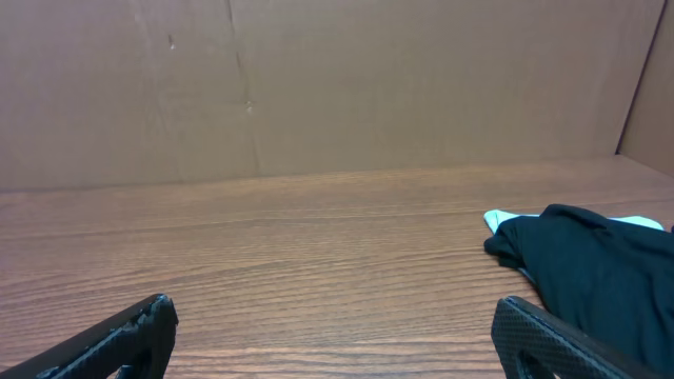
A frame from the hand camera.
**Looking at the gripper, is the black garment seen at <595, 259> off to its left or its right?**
right

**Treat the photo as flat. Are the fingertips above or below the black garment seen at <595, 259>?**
below

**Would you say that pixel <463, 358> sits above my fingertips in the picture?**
no

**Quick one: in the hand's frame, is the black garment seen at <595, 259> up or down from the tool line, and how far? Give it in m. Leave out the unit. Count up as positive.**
-0.125

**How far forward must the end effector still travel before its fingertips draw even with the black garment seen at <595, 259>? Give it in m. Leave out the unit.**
0.196

